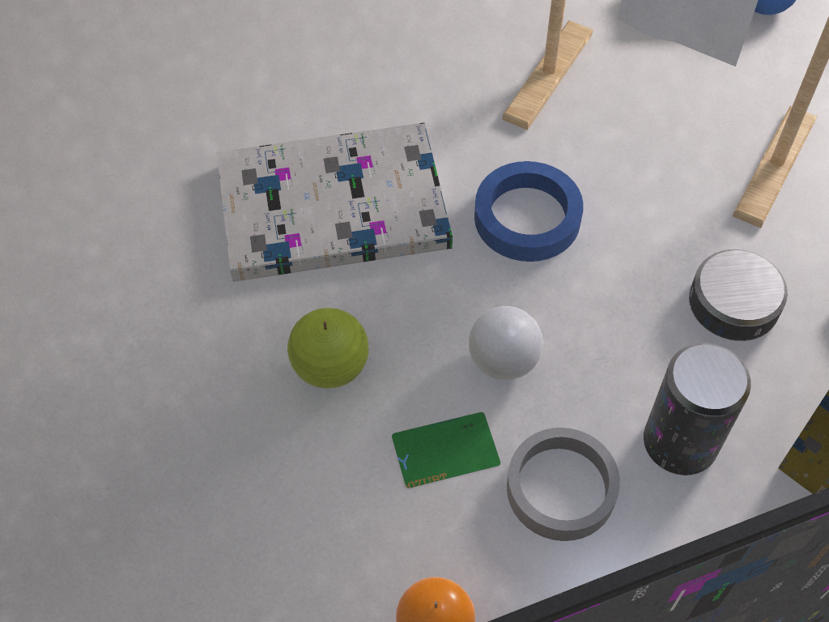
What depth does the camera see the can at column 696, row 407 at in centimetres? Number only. 88.0
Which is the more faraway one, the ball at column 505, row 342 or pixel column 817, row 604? ball at column 505, row 342
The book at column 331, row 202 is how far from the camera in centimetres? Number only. 111.4
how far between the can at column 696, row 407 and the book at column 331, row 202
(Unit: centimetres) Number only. 42.4
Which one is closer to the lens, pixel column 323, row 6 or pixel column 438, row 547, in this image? pixel column 438, row 547
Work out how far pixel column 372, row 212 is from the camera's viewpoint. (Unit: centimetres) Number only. 110.7
